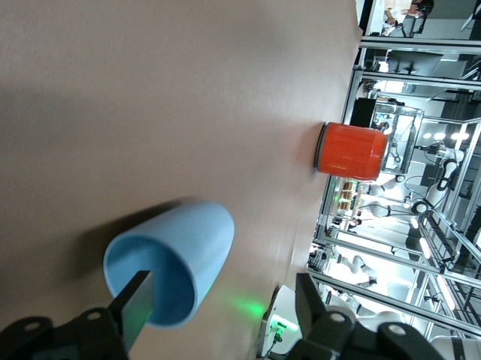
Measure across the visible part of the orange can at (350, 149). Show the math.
Real size ≈ 17.2 cm
Edge pixels: (345, 177), (355, 126)
Size in the image = sqrt((355 - 345)^2 + (177 - 126)^2) = 52 px
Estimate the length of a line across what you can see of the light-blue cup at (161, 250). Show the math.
Real size ≈ 7.6 cm
Edge pixels: (129, 230), (213, 282)
Size in the image = sqrt((213 - 129)^2 + (282 - 230)^2) = 99 px
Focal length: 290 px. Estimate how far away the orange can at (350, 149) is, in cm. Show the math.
Distance from the camera = focal length * real size / size in the image = 290 * 17.2 / 52 = 95.9 cm
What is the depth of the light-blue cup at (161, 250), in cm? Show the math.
Distance from the camera = focal length * real size / size in the image = 290 * 7.6 / 99 = 22.3 cm
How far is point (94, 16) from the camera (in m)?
0.17
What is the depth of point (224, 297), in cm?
48.0
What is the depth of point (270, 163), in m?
0.55
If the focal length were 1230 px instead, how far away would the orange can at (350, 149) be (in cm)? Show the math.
Distance from the camera = focal length * real size / size in the image = 1230 * 17.2 / 52 = 406.8 cm
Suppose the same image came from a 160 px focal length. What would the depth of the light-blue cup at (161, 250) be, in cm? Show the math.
Distance from the camera = focal length * real size / size in the image = 160 * 7.6 / 99 = 12.3 cm
